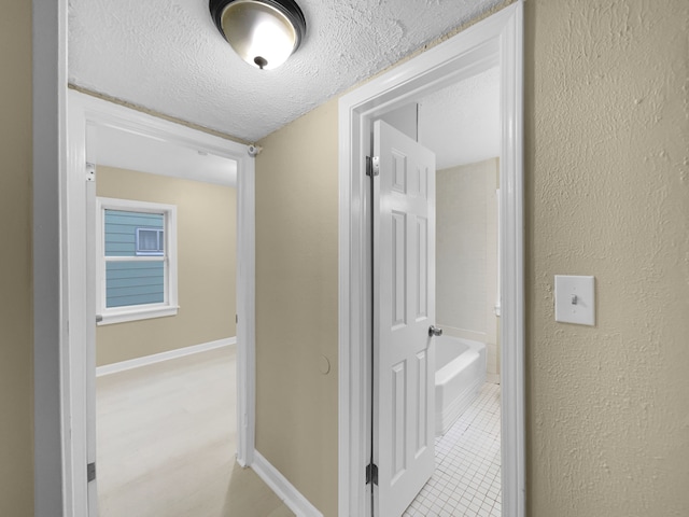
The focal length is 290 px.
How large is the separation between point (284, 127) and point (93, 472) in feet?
6.52

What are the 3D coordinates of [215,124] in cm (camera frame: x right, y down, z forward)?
(-75, -78, 166)

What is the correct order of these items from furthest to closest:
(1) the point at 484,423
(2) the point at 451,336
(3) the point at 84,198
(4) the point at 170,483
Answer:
(2) the point at 451,336
(1) the point at 484,423
(4) the point at 170,483
(3) the point at 84,198

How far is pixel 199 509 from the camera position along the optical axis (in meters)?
1.56

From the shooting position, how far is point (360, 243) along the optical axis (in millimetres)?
1319

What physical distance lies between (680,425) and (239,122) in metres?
2.04

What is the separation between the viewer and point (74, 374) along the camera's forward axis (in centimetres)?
126

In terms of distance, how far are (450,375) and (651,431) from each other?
69.0 inches

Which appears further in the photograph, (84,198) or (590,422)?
(84,198)

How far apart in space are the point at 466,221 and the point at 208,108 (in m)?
2.68

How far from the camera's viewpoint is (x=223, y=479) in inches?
69.9

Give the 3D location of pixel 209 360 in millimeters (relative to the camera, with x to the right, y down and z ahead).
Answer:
(-1755, 1321, 3703)

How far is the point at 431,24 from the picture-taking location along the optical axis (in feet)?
3.11

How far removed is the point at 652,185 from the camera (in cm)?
66

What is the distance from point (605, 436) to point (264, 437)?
5.84 ft

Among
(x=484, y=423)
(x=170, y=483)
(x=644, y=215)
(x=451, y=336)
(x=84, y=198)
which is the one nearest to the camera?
(x=644, y=215)

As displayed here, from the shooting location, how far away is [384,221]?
1.36 metres

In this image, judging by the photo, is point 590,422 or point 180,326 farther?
point 180,326

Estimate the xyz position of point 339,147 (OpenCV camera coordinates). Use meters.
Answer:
(-0.02, -0.53, 1.35)

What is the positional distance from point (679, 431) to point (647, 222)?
473mm

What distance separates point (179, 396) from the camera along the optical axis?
2783 mm

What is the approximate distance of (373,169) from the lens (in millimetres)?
1354
